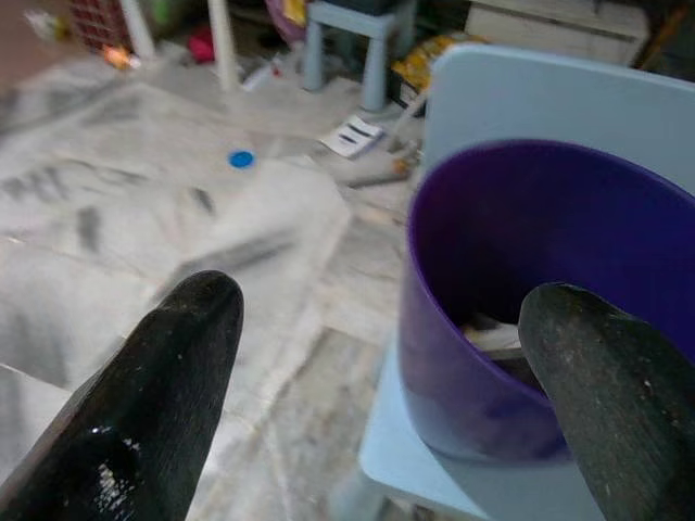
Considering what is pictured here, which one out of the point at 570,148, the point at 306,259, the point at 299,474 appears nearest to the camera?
the point at 570,148

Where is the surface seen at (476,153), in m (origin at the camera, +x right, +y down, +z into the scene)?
(0.116, -0.097, 0.407)

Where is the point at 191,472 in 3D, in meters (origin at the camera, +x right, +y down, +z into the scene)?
(-0.027, 0.036, 0.075)

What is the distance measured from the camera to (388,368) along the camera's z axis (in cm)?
60.2

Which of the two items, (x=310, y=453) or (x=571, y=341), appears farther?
(x=310, y=453)

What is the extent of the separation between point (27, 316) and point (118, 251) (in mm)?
220

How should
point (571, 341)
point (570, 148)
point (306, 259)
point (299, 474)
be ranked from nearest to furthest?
1. point (571, 341)
2. point (570, 148)
3. point (299, 474)
4. point (306, 259)

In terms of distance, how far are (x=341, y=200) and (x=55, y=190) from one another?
2.415ft

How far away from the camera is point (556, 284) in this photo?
0.102 metres

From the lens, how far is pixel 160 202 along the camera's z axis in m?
1.132

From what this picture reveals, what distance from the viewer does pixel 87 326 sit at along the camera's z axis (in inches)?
35.40

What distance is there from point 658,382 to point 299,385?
838 millimetres

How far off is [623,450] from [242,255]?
1.018 m

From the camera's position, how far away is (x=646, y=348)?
0.226 ft

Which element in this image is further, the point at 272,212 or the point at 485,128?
the point at 272,212

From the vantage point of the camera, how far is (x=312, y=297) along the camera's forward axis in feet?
3.227

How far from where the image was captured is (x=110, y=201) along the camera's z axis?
3.681 feet

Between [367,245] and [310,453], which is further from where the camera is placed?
[367,245]

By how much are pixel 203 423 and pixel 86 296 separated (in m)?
1.020

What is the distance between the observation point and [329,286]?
3.300 feet

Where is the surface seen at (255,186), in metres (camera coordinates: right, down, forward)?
(-0.258, -0.198, 1.195)

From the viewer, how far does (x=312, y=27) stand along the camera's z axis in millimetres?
1365

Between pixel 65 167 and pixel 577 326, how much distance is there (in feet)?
4.588
